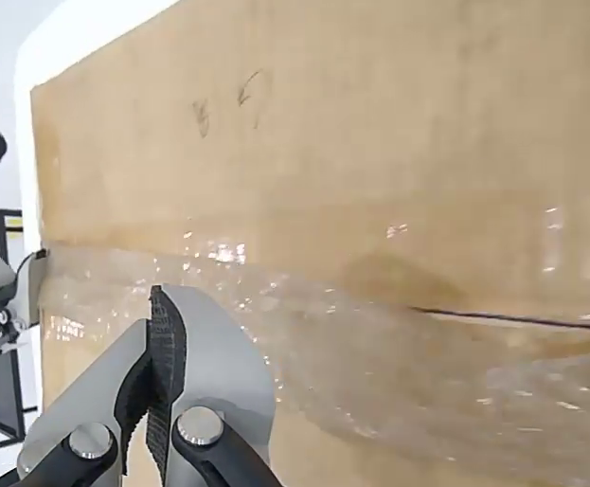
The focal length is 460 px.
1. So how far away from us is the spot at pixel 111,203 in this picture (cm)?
Close to 22.5 centimeters.
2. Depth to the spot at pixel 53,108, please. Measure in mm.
I'd estimate 255 millimeters.
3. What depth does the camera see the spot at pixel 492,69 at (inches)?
The spot at pixel 492,69 sits about 5.3 inches away.
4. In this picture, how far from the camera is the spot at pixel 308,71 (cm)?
16.5 centimeters or so.
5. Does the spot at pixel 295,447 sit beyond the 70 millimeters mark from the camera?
Yes
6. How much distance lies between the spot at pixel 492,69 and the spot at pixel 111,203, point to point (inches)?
6.7 inches
